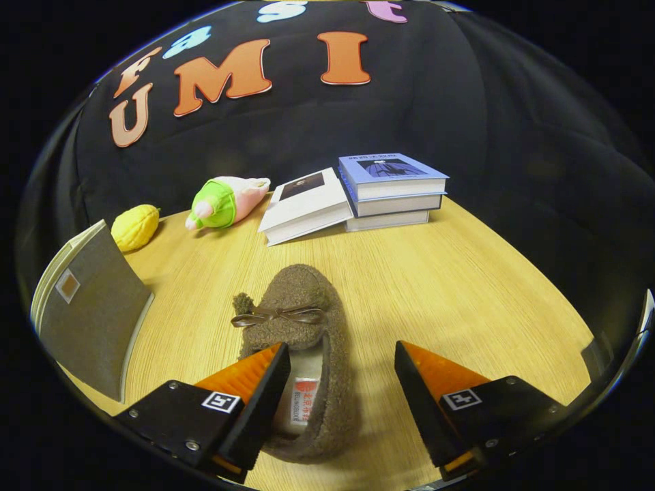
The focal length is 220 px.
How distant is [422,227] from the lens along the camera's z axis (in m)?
0.38

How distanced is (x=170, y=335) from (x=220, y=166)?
2.076ft

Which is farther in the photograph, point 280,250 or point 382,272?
point 280,250

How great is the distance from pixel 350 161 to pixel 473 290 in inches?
15.04

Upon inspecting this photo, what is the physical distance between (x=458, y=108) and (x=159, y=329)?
40.58 inches

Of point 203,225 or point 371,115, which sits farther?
point 371,115

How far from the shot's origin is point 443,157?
67.3cm

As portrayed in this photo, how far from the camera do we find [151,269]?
0.36m

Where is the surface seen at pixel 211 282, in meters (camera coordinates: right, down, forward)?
(-0.182, 0.064, 0.312)

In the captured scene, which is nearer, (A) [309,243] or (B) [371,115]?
(A) [309,243]

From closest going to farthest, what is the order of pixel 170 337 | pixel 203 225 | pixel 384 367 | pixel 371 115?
pixel 384 367 → pixel 170 337 → pixel 203 225 → pixel 371 115

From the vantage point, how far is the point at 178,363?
0.19m

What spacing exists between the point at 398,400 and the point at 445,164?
0.83 m

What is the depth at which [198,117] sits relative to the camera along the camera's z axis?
52.6 centimetres

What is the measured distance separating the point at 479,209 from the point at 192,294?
923mm

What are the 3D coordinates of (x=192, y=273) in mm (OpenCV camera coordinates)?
(-238, 52, 340)

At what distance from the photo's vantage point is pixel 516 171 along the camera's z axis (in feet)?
1.71

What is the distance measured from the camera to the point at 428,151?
0.67m

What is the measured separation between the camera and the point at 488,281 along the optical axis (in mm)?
240

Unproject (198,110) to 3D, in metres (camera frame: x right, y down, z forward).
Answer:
(-0.439, -0.516, 0.510)

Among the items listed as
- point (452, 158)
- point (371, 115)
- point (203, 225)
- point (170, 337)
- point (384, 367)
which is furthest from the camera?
point (452, 158)

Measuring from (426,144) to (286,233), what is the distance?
0.62 metres

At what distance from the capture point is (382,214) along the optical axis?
0.37 m
